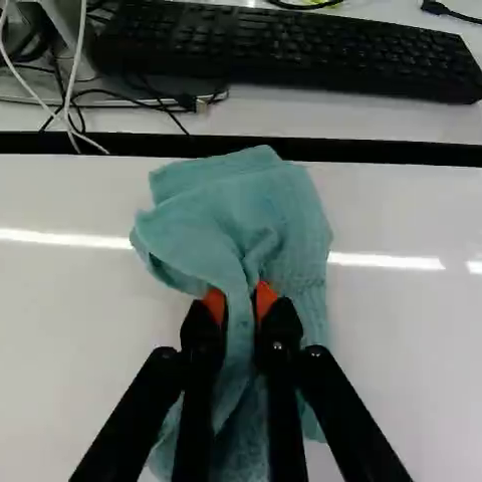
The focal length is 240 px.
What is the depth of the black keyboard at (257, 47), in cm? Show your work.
Actual size ~ 43.5 cm
Opposite edges: (99, 34), (479, 66)
Apparent size = sqrt((479 - 99)**2 + (66 - 34)**2) = 381 px
Distance = focal length * actual size / apparent size = 240 * 43.5 / 381 = 27.4 cm
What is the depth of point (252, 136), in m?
0.263
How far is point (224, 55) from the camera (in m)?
0.257
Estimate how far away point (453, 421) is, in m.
0.178
